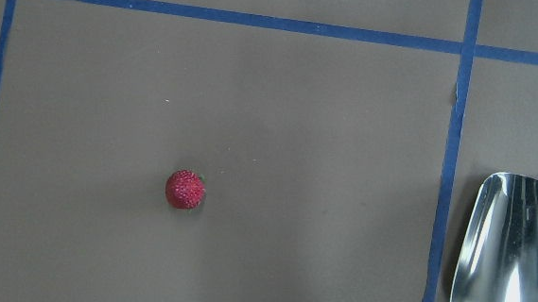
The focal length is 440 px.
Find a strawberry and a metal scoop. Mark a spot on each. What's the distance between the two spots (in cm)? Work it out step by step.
Strawberry: at (184, 187), depth ≈ 34.5 cm
Metal scoop: at (519, 283), depth ≈ 33.3 cm
Gap in the image plane ≈ 26.8 cm
Depth gap = 34.5 − 33.3 = 1.2 cm
Total distance = √(gap in the image plane² + depth gap²) = √(26.8² + 1.2²) = 26.8 cm
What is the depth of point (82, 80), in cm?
38.4
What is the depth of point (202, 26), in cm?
37.6
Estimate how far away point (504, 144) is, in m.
0.350
